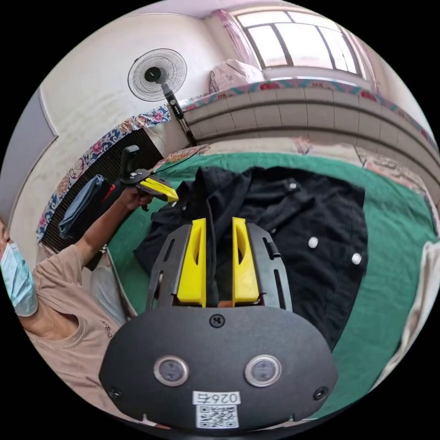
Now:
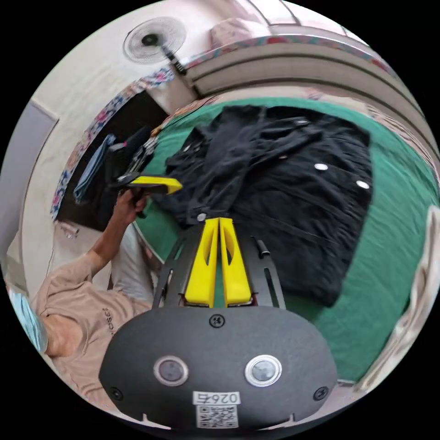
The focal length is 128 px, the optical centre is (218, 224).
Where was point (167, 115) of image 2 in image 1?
[161, 158]
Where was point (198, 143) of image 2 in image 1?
[185, 201]
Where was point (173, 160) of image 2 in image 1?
[159, 216]
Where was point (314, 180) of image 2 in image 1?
[306, 260]
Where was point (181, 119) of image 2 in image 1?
[172, 167]
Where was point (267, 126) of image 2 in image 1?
[256, 190]
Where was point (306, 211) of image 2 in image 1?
[296, 295]
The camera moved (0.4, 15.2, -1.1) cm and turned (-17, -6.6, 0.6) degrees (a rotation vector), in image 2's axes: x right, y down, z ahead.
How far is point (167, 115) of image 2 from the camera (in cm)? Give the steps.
Match in image 1: (161, 158)
Lens distortion: too large to triangulate
Estimated depth ≈ 162.8 cm
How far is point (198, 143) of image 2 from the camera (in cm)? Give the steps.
Match in image 1: (185, 201)
Lens distortion: too large to triangulate
Estimated depth ≈ 70.1 cm
